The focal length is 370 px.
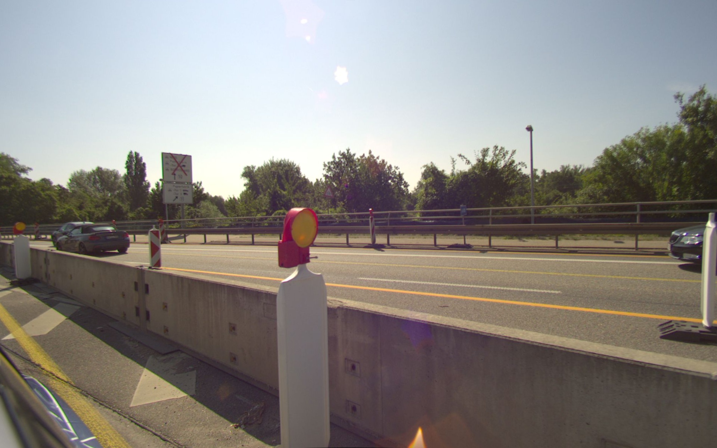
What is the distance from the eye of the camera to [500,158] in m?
17.1

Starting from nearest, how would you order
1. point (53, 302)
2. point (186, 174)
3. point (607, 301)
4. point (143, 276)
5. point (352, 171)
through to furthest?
point (607, 301) → point (53, 302) → point (143, 276) → point (352, 171) → point (186, 174)

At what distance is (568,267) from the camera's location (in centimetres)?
900

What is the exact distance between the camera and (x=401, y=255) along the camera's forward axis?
43.1 feet

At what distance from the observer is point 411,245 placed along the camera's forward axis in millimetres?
15818

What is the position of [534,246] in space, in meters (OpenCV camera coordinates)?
(6.40, 0.80, 13.12)

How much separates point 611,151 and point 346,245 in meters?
11.7

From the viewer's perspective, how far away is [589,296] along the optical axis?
6080 mm

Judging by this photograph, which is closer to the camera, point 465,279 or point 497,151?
point 465,279

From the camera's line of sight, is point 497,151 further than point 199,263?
Yes

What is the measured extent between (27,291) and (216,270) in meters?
4.41

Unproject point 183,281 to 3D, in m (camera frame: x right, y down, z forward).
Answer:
(-4.33, 1.46, 9.53)

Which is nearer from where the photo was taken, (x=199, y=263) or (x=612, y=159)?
(x=199, y=263)

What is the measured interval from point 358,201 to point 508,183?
553 inches

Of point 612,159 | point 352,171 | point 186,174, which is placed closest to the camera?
point 612,159

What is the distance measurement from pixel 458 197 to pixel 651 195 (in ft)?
24.0

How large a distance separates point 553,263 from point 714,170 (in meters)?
8.52

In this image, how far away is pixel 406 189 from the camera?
103 ft

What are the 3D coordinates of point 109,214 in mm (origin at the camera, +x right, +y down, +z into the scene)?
(-40839, -1278, 62613)

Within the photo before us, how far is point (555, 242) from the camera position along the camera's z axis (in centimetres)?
1342

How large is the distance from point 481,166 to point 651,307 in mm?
11358

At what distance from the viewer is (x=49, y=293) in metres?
8.56

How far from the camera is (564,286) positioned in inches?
270
